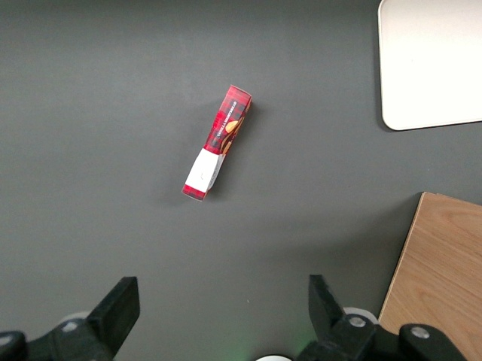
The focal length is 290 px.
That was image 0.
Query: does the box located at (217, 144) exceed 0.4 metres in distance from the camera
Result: yes
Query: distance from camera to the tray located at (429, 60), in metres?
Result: ~0.582 metres
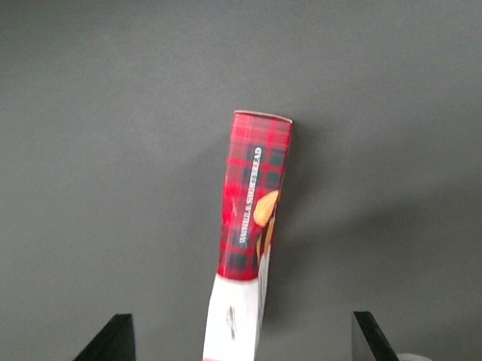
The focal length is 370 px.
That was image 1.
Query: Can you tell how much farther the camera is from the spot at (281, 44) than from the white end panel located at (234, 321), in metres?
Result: ~0.062 metres
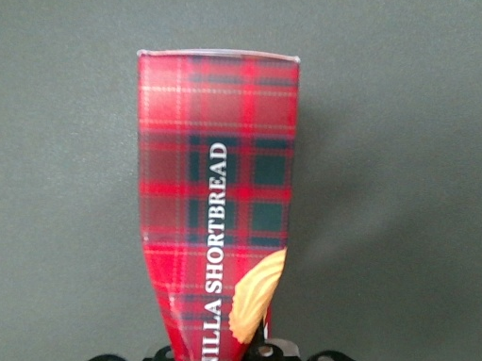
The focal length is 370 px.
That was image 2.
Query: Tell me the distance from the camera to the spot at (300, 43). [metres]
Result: ~0.187 metres
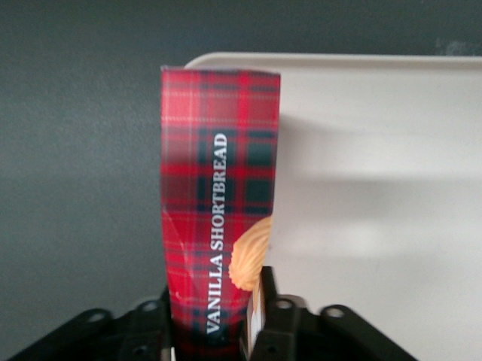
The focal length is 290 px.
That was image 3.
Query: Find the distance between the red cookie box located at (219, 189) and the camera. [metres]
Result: ~0.103 metres
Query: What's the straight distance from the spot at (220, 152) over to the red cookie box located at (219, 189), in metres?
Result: ~0.013 metres
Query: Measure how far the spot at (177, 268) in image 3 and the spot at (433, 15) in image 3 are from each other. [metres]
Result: ~0.227 metres
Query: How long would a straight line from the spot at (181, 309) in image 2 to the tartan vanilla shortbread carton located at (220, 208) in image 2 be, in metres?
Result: ~0.029 metres
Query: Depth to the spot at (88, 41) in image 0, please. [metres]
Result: ~0.587 metres
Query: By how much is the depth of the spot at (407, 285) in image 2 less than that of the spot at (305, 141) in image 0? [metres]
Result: 0.418 metres
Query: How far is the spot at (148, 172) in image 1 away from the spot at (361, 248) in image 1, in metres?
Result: ~0.222 metres
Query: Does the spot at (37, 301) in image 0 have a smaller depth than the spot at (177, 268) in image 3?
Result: no
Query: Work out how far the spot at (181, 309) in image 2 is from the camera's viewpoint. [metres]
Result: ~0.094 metres
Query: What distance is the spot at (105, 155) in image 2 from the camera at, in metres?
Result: ~0.198 metres
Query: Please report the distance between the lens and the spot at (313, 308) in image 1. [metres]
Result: ~0.374 metres
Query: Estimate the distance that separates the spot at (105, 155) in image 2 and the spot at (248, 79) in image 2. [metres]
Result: ~0.132 metres
